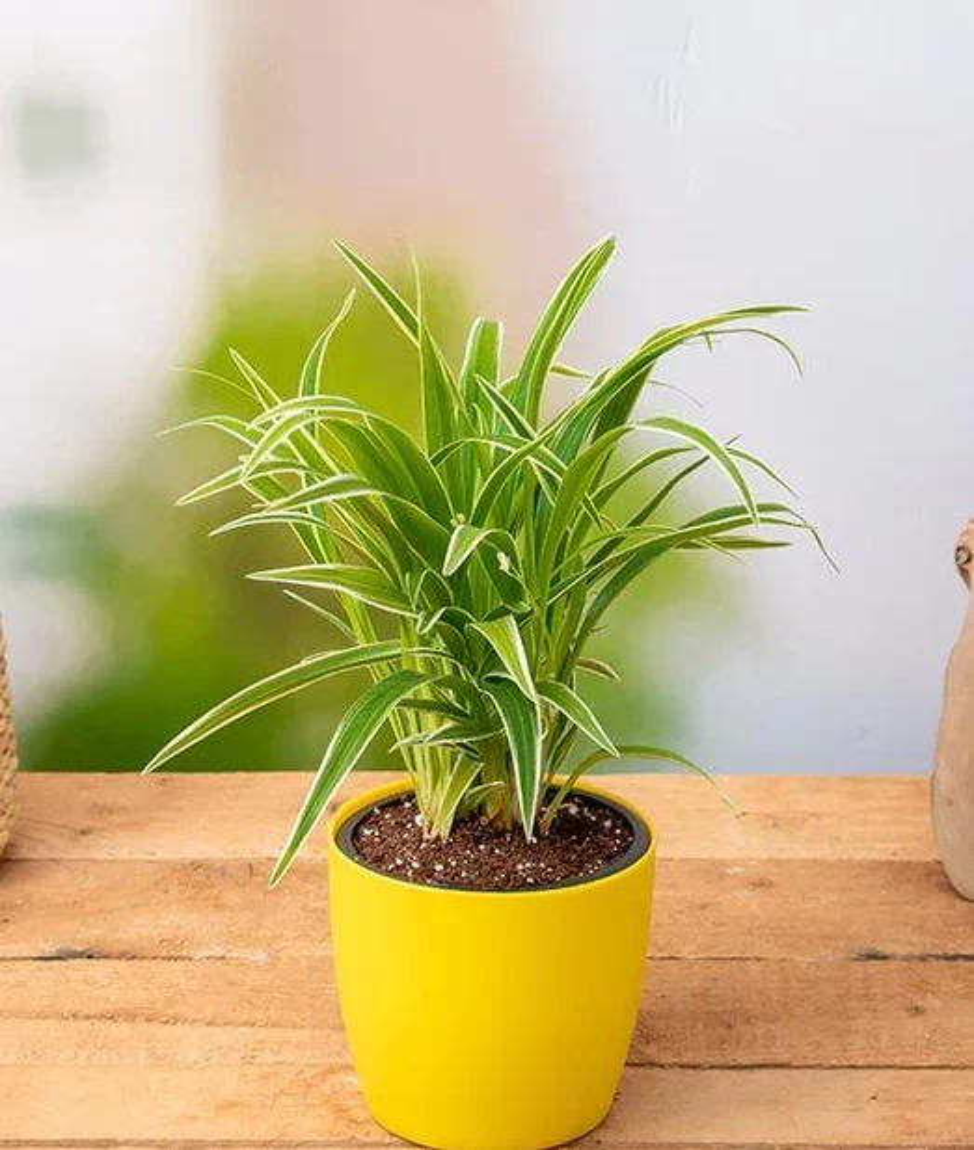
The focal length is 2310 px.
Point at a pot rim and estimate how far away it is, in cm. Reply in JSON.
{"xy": [567, 886], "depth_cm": 82.2}
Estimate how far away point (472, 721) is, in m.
0.845
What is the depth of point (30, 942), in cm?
100.8
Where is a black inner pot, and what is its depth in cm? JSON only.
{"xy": [593, 877], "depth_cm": 83.1}
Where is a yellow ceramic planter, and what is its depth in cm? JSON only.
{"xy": [490, 1000], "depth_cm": 82.3}
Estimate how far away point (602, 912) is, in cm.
82.8
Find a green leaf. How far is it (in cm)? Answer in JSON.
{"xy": [274, 693], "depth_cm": 82.7}
